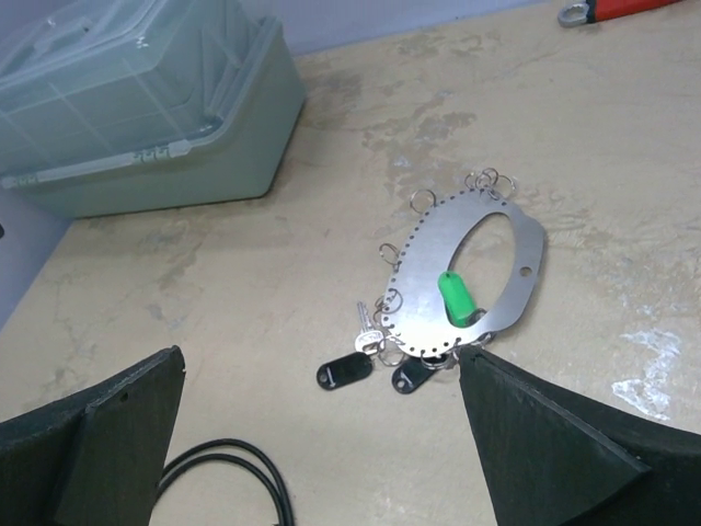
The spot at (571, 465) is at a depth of 84 mm.
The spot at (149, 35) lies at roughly 415 mm from the camera.
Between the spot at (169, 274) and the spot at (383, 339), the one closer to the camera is the spot at (383, 339).
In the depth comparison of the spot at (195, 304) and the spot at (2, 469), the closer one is the spot at (2, 469).
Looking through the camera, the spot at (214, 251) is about 545 mm away.
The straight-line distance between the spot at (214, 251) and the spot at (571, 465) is 504 mm.
